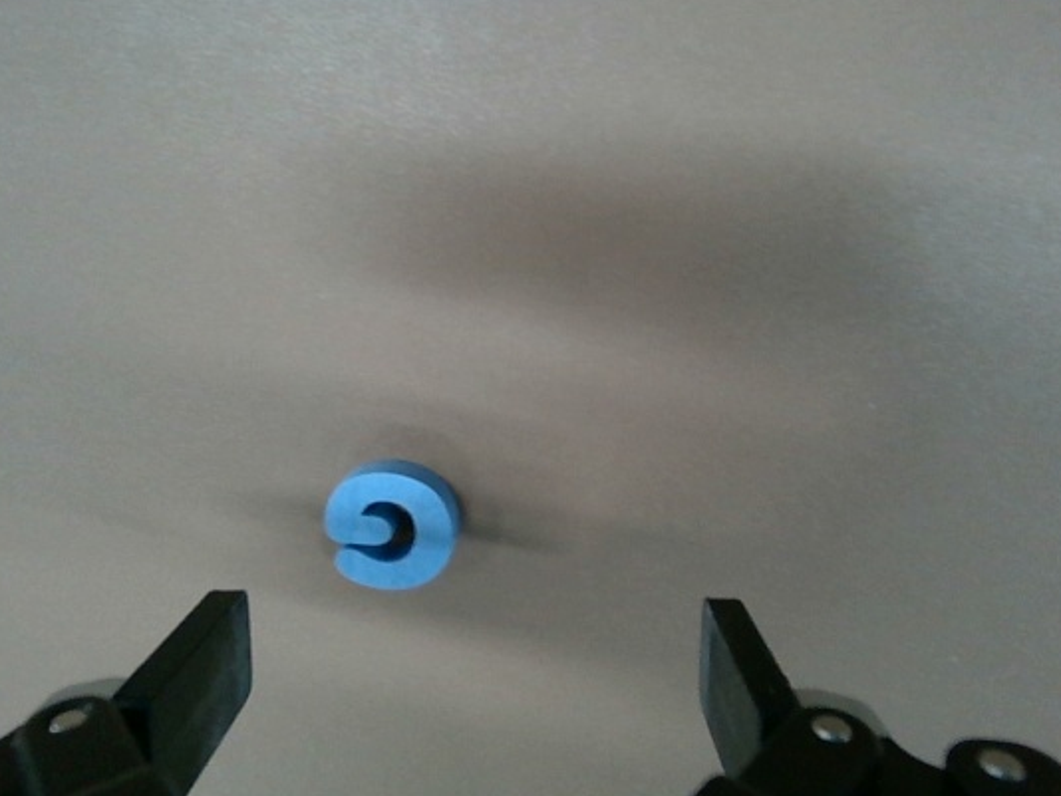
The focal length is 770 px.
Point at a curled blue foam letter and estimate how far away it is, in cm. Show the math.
Pixel: (392, 515)
Endpoints: (324, 525), (459, 525)
Span in the image = 459 - 324 = 135 px
Physical span ≈ 3.3 cm
Depth = focal length · physical span / span in the image = 770 · 3.3 / 135 = 18.8 cm
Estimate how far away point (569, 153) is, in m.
0.171
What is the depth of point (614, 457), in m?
0.188
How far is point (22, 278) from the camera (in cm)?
18.4
